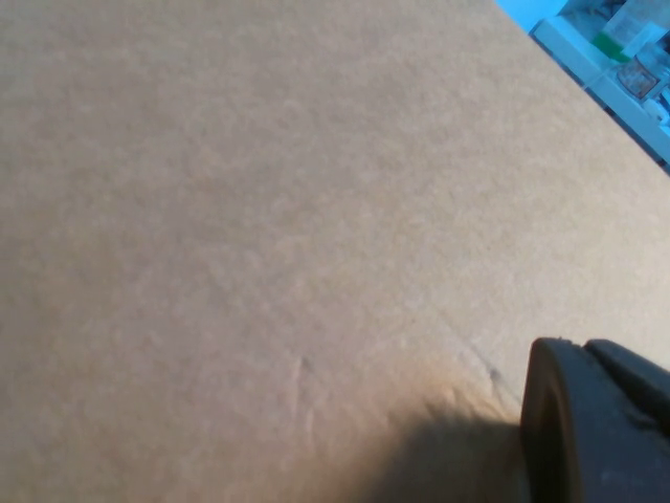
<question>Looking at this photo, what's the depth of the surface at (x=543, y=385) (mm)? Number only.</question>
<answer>106</answer>
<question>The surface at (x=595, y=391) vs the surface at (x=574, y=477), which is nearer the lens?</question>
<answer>surface at (x=574, y=477)</answer>
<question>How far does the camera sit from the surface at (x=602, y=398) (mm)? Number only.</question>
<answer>94</answer>
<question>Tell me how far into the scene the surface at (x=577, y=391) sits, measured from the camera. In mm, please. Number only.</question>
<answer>96</answer>
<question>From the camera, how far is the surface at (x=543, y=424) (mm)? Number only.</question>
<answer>105</answer>
